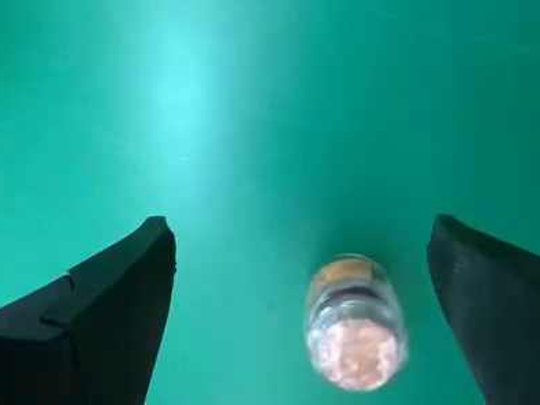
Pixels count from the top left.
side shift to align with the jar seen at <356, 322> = right: 0.03 m
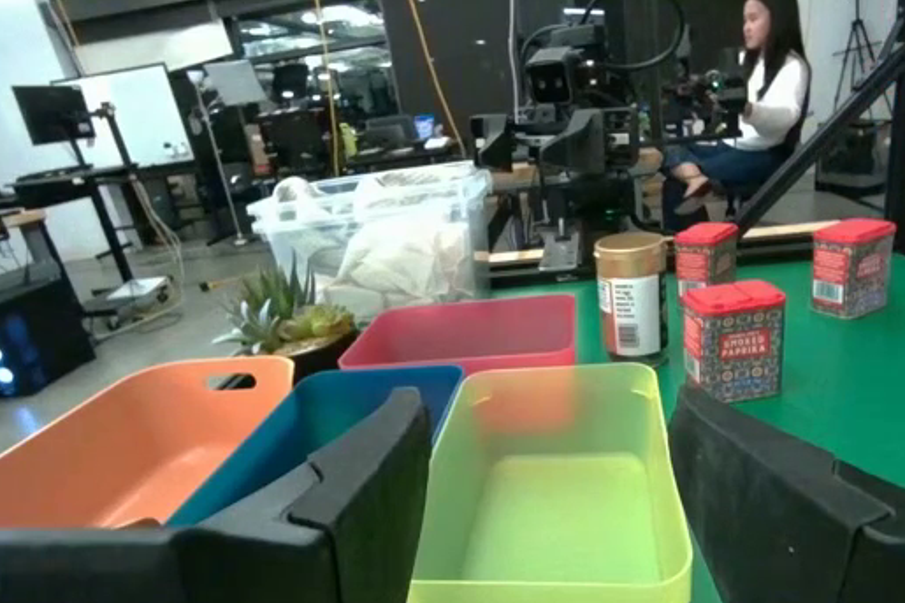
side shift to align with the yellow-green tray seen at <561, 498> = right: 0.04 m
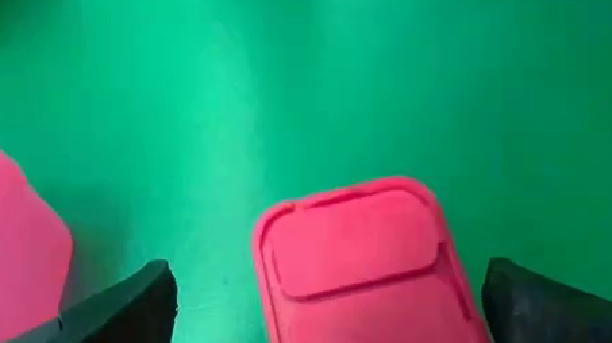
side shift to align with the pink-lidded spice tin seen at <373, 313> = right: 0.01 m
